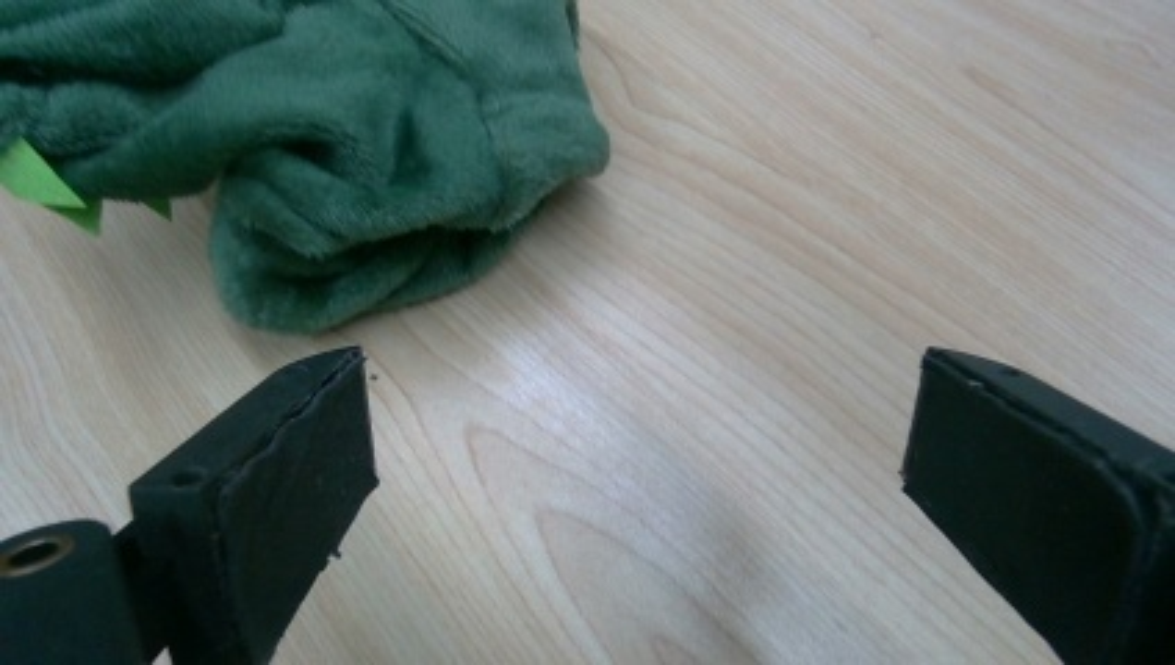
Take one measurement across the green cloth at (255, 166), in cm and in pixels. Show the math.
Physical size ≈ 12.6 cm
Edges: (56, 166), (602, 166)
Size in the image = 602 − 56 = 546 px
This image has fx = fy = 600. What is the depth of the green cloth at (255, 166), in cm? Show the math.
Distance = focal length × physical size ÷ size in the image = 600 × 12.6 ÷ 546 = 13.8 cm
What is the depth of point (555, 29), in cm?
16.1
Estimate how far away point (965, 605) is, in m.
0.140
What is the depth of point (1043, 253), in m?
0.187
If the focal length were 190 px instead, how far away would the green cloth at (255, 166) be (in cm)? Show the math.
Distance = focal length × physical size ÷ size in the image = 190 × 12.6 ÷ 546 = 4.4 cm
